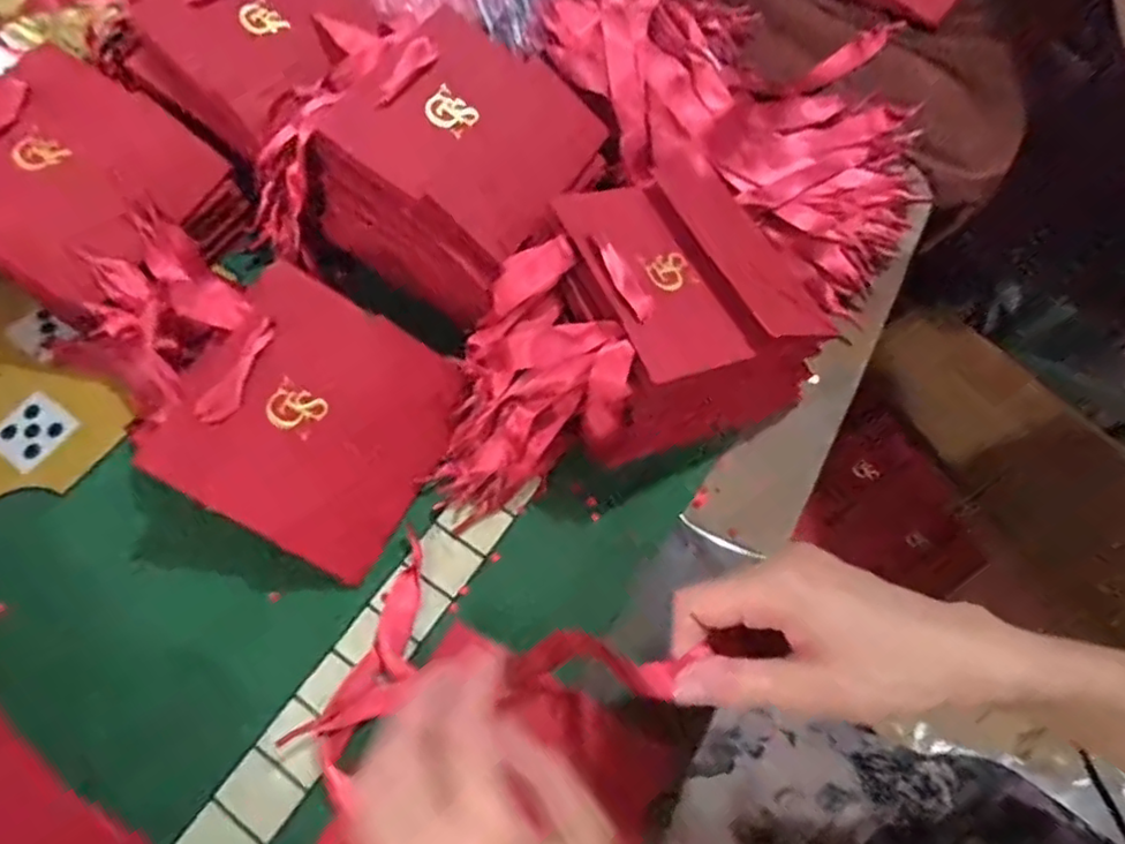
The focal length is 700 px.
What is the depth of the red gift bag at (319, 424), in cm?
42.2
